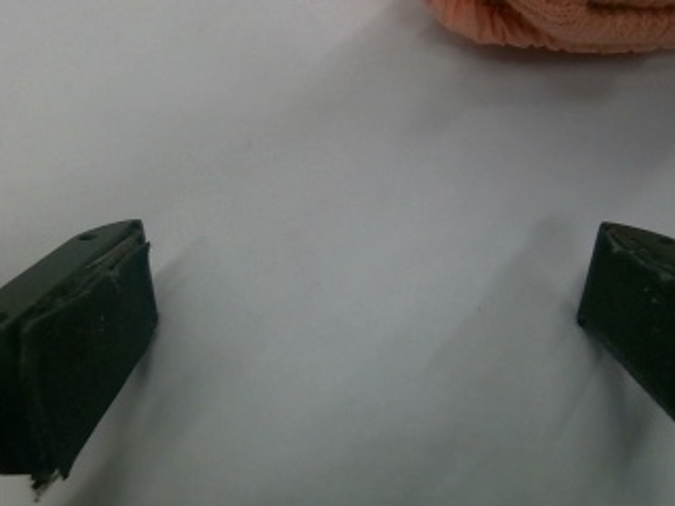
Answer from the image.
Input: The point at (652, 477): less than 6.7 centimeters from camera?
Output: no
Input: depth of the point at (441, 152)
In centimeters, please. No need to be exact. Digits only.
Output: 12
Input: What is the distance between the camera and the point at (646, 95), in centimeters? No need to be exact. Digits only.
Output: 13
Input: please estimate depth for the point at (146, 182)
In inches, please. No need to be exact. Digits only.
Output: 4
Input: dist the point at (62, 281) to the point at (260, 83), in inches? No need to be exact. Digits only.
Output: 3
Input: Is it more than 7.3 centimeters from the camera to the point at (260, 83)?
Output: yes
